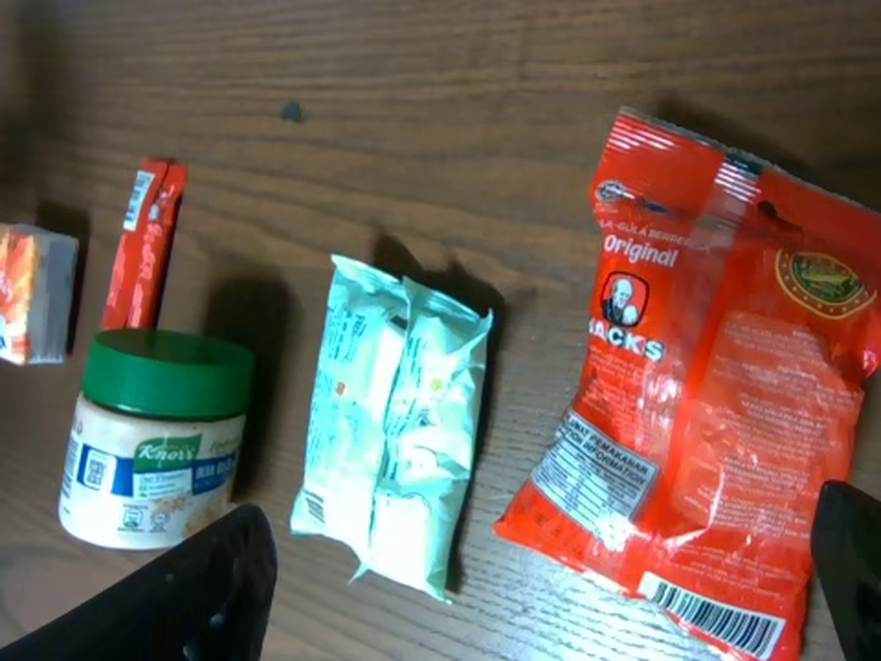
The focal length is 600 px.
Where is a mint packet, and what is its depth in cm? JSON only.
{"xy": [402, 423], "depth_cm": 23.4}
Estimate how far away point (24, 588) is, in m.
0.367
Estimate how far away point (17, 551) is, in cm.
37.0
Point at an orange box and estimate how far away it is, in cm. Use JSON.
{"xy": [26, 291], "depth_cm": 32.5}
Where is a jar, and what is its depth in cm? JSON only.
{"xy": [151, 441], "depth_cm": 24.0}
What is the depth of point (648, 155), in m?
0.194
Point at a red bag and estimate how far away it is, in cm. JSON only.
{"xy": [736, 404], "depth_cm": 16.9}
